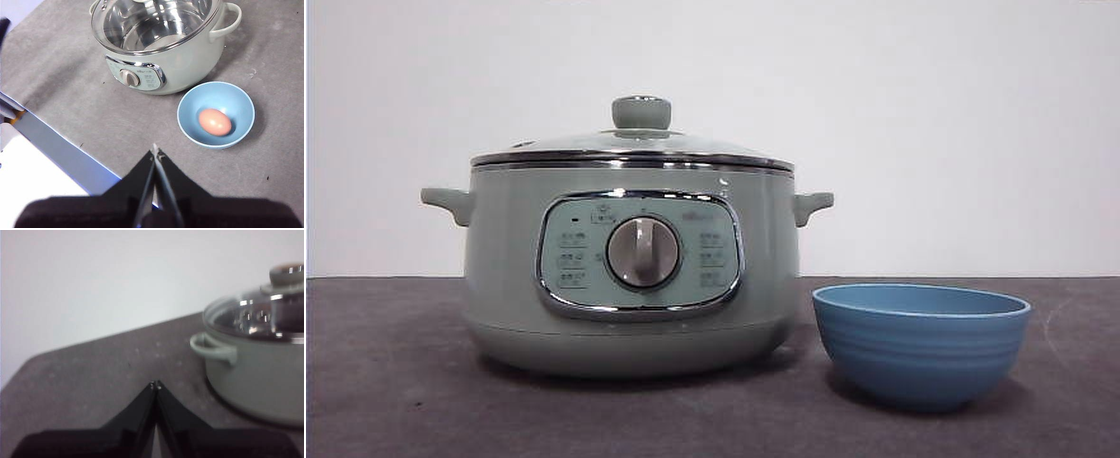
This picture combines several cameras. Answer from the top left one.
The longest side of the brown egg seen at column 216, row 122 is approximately fifty-nine millimetres.
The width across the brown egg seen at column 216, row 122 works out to forty-two millimetres.
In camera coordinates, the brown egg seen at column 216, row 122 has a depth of three hundred fifty-seven millimetres.
